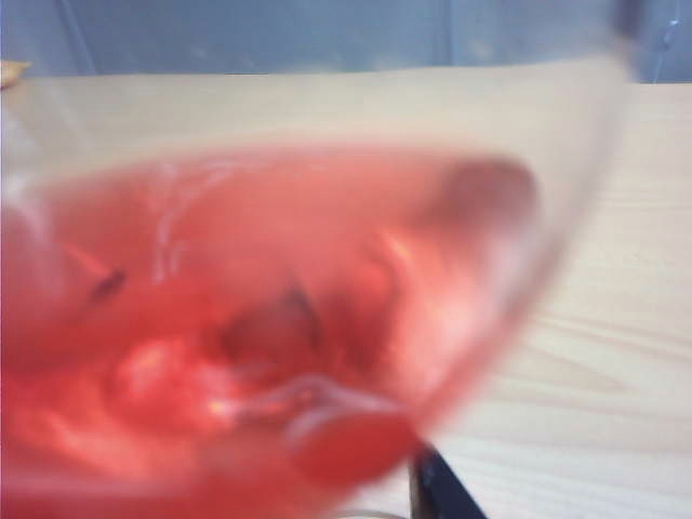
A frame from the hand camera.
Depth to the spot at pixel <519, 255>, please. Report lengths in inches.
10.2 inches
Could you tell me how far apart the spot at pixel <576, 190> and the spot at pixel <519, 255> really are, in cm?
8.0 centimeters
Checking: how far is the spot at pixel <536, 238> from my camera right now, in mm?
271 millimeters
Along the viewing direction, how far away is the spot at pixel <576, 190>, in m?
0.306 meters
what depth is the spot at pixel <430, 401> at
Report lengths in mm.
188 millimeters
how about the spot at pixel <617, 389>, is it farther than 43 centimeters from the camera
no
